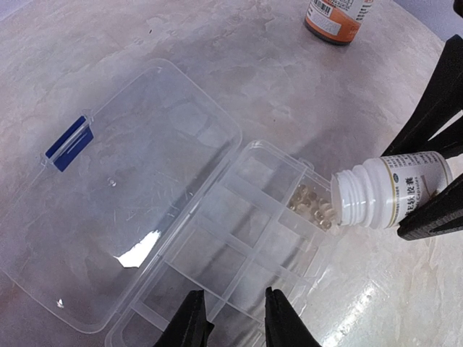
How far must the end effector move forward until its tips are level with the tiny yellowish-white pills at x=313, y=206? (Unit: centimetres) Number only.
5.4
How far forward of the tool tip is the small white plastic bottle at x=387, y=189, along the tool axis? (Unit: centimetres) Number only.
1.5
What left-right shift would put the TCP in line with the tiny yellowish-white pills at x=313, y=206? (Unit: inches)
right 1.8
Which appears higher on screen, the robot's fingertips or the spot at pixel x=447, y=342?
the robot's fingertips
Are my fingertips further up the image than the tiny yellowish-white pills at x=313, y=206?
no
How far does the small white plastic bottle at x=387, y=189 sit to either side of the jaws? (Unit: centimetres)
right 6.1
